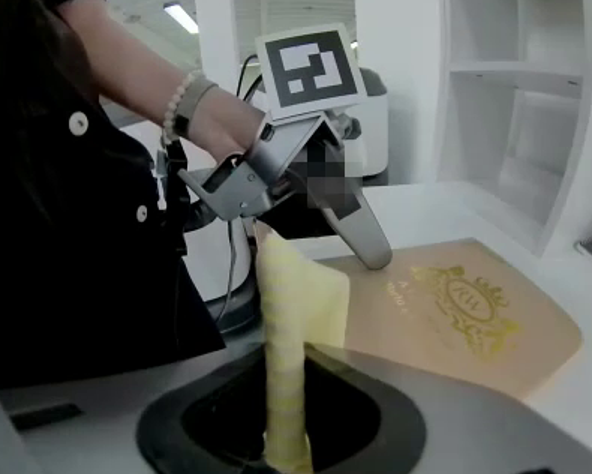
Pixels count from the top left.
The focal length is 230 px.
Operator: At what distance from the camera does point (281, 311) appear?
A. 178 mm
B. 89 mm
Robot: B
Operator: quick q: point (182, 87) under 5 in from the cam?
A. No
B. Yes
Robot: A
